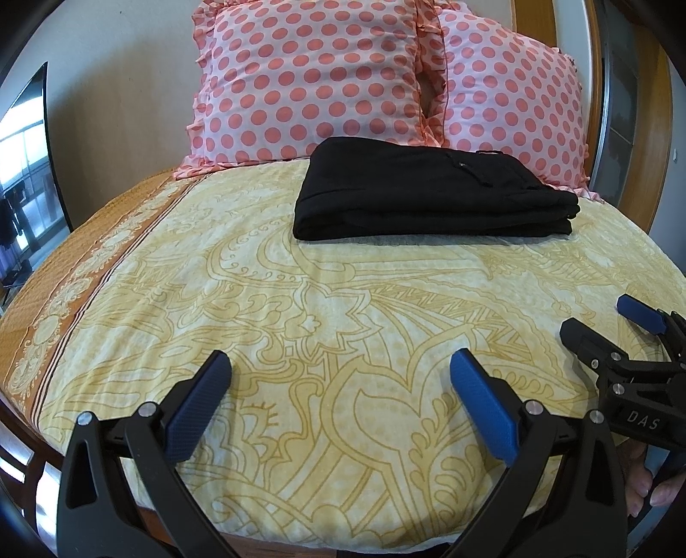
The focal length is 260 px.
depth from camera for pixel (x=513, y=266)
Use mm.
Pixel (x=513, y=266) sits about 184 mm away.
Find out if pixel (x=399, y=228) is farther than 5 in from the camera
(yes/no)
yes
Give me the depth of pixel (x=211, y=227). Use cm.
It's roughly 24.6 cm from the lens.
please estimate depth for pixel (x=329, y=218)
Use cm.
Roughly 21.0 cm from the viewpoint.
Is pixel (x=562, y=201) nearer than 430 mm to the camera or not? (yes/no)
yes
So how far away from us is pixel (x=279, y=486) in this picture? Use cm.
That's 8.0 cm.
